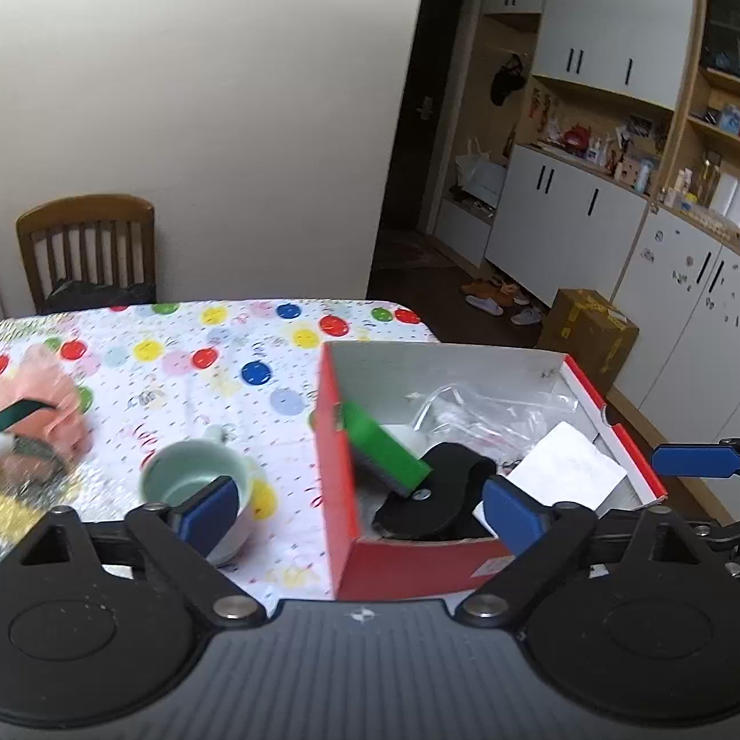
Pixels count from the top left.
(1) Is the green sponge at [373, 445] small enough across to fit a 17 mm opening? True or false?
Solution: false
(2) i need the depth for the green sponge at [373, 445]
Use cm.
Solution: 31.9 cm
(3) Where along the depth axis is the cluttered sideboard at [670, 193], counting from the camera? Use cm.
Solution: 142.8 cm
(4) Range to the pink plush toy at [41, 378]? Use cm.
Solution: 31.4 cm
